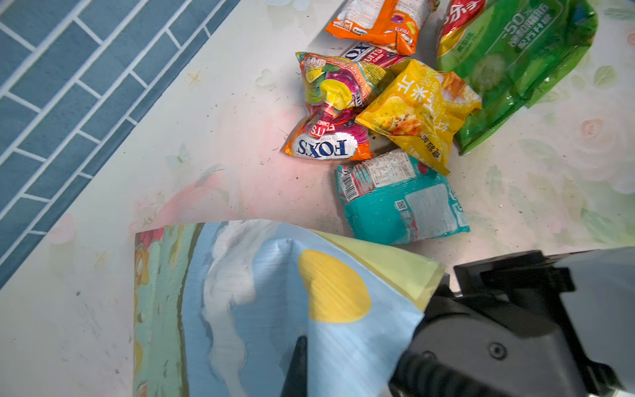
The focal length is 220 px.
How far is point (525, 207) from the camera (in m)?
0.293
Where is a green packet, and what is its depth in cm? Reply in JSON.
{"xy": [510, 44], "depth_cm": 25.0}
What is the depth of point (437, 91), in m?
0.258
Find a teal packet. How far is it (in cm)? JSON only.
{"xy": [400, 201], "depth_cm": 27.5}
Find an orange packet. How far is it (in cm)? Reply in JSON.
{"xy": [387, 23], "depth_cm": 31.8}
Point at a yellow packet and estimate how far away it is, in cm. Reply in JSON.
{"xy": [420, 112], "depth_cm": 26.2}
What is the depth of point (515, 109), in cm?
26.9
